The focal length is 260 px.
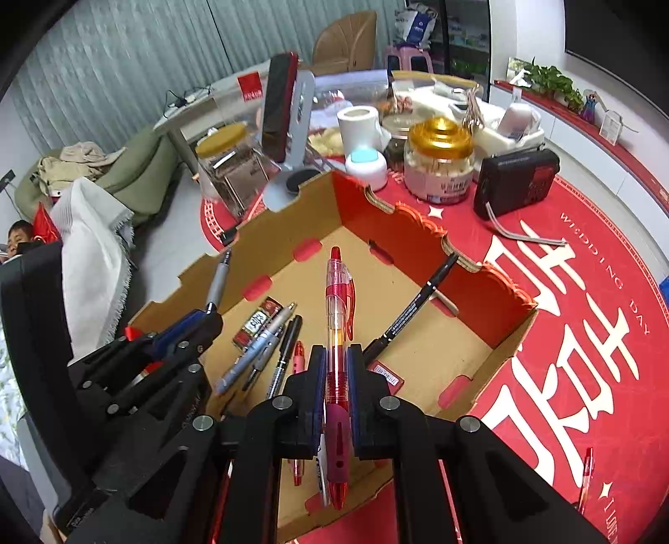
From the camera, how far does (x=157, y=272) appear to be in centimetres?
102.9

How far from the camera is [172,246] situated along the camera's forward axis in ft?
3.619

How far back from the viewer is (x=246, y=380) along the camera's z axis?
0.241 meters

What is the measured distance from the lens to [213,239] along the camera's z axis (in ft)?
1.670

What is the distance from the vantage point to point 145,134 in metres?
1.161

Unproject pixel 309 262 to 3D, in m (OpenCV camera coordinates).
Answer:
(-0.034, -0.029, 0.314)

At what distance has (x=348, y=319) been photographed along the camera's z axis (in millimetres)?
133

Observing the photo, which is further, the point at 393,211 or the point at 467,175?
the point at 467,175

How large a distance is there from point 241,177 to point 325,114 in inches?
7.65

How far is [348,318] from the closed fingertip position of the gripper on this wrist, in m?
0.021

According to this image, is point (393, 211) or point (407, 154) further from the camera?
point (407, 154)

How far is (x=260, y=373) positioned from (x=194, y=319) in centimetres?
10.5

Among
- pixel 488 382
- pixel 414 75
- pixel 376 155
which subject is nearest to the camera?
pixel 488 382

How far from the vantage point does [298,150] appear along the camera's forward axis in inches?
11.32

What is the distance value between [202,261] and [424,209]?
0.286 meters

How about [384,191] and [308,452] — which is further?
[384,191]

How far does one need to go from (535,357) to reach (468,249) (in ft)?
0.497

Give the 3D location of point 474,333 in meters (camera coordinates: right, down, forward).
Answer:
(0.137, 0.047, 0.229)

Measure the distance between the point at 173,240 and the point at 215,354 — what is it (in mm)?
1153

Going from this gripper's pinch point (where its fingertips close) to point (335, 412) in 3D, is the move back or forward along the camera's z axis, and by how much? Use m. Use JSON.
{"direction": "back", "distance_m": 0.028}

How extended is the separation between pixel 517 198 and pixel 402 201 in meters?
0.171

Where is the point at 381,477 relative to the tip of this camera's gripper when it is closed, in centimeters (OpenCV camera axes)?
(3.0, 9.6, 1.2)

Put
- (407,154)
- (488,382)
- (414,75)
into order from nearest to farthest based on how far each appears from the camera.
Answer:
(488,382)
(407,154)
(414,75)

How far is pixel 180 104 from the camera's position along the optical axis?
2.915 feet

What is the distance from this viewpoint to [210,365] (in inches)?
10.33

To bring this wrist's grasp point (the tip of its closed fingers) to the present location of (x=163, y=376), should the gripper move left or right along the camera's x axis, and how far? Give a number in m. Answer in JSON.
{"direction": "left", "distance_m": 0.091}

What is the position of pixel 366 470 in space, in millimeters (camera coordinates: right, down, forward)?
(26, 160, 182)
